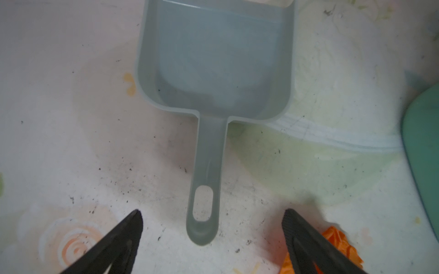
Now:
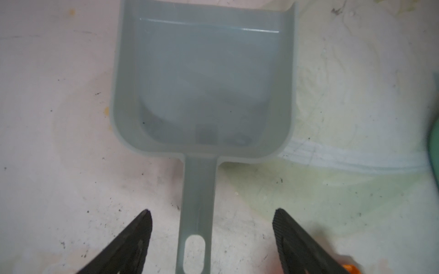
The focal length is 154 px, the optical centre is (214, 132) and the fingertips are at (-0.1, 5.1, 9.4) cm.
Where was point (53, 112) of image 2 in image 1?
[75, 74]
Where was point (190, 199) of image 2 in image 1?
[201, 154]
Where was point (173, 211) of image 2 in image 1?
[180, 173]
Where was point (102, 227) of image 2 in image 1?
[112, 185]
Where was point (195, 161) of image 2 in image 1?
[209, 119]
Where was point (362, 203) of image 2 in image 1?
[347, 176]
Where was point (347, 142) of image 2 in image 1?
[335, 122]
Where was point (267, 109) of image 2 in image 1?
[268, 87]
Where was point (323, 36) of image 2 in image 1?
[317, 31]
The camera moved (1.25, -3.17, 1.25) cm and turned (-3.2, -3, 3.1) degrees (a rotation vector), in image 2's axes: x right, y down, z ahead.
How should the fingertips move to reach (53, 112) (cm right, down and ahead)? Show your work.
Same point in image 1: (75, 74)
Lens distortion: small
Corrected for the turn = (75, 74) rotated by (3.2, 3, -3.1) degrees = (83, 74)
Shift in y = 74 - 112 = -38 px
Pixels from centre = 74 - 132 = -58 px
Depth = (focal length * move down - pixels from centre * move ahead) / shift = (154 * (-3.17) - (-58) * 1.25) / (-38) = (-488.18 - (-72.5)) / (-38) = -415.68 / (-38) = 10.9 cm
Right of the camera = (x - centre x) * depth / focal length = (53 - 214) * 10.9 / 154 = -11.4 cm
Down from the camera = (y - centre y) * depth / focal length = (112 - 132) * 10.9 / 154 = -1.4 cm
From the fingertips = (right, down, depth) - fingertips = (-11.4, -1.4, 10.9) - (-0.1, 5.1, 9.4) = (-11.3, -6.5, 1.5) cm
Would closing now pinch that exact spot? no
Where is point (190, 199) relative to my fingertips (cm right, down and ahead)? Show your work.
Same point in image 1: (201, 154)
Lens distortion: small
Corrected for the turn = (201, 154) rotated by (3.2, 3, -3.1) degrees = (210, 146)
Shift in y = 146 - 199 = -53 px
Pixels from centre = 146 - 132 = 14 px
Depth = (focal length * move down - pixels from centre * move ahead) / shift = (154 * (-3.17) - 14 * 1.25) / (-53) = (-488.18 - 17.5) / (-53) = -505.68 / (-53) = 9.5 cm
Right of the camera ≈ -1.5 cm
Down from the camera ≈ 3.9 cm
From the fingertips = (right, down, depth) - fingertips = (-1.5, 3.9, 9.5) - (-0.1, 5.1, 9.4) = (-1.4, -1.2, 0.1) cm
Would closing now pinch that exact spot? maybe
